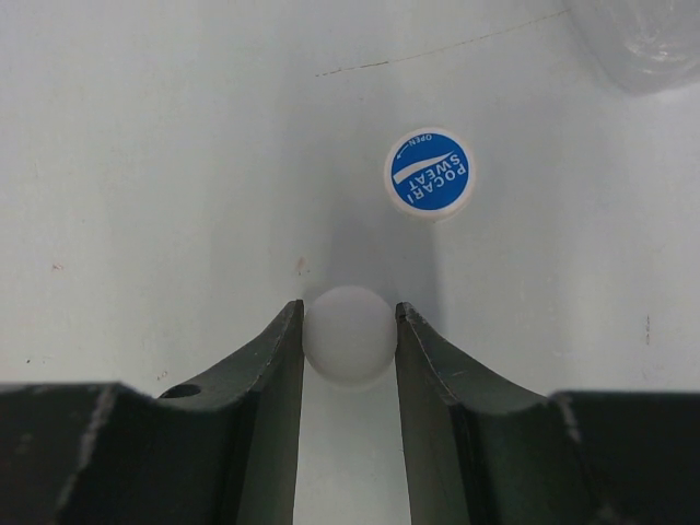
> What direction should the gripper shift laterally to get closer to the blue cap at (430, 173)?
Right
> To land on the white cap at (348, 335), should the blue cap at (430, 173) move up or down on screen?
Down
